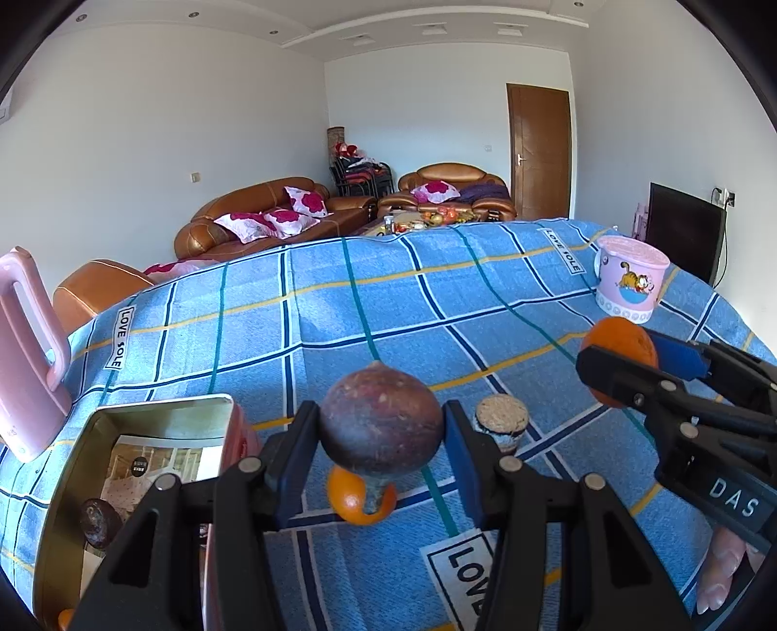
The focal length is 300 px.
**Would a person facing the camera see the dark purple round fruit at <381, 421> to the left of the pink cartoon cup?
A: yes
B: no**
B

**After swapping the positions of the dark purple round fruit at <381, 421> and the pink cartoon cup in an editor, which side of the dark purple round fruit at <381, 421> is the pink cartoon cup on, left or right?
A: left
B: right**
A

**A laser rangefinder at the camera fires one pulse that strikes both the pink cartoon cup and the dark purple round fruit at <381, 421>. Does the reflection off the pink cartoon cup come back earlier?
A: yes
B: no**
B

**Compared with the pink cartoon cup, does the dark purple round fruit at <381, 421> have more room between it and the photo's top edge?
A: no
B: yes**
B

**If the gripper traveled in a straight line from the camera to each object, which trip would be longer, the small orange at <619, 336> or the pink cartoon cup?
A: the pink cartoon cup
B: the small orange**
A

